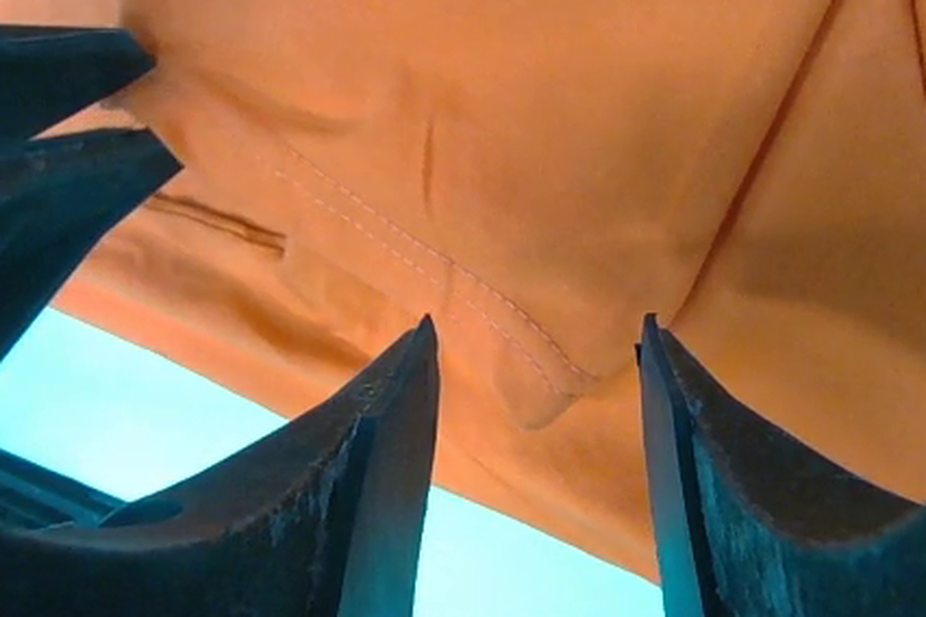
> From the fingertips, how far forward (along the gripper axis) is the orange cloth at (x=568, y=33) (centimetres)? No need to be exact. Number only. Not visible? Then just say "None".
5
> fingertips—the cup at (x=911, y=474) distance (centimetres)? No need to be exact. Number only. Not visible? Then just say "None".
None
